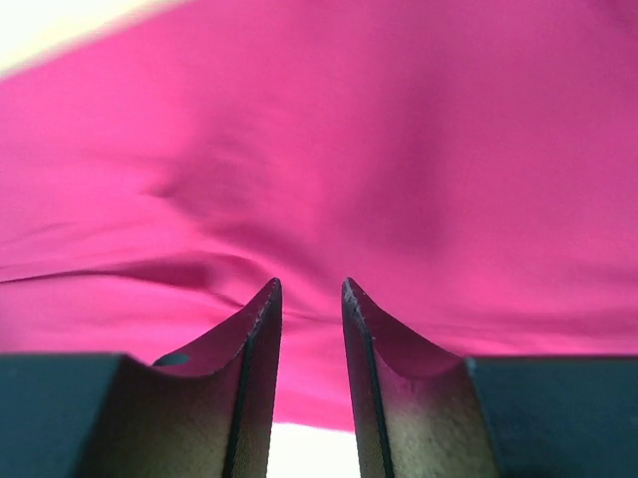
* **depth order the point at [601, 323] vs the point at [169, 320] - farther:** point at [169, 320]
* **the point at [20, 28] distance from viewpoint (inches):** 7
* **the point at [525, 18] distance from lens (inches):** 5
* **straight-line distance the point at [576, 449] to the point at [169, 320] (inches):** 9
* **the point at [158, 201] depth from viewpoint (inches):** 7
